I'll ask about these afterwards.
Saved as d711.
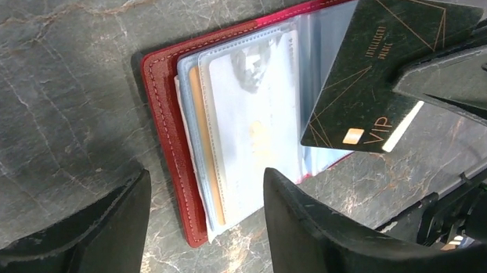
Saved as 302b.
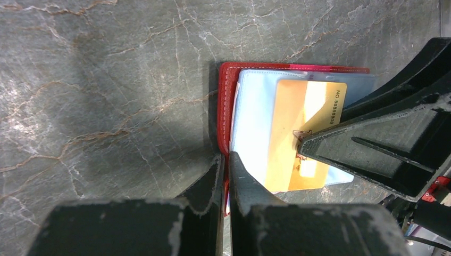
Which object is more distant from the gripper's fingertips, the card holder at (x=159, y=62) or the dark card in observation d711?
The dark card
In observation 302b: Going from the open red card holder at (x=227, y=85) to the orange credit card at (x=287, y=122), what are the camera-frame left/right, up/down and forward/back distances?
Right 4.2 centimeters, down 2.1 centimeters, forward 2.8 centimeters
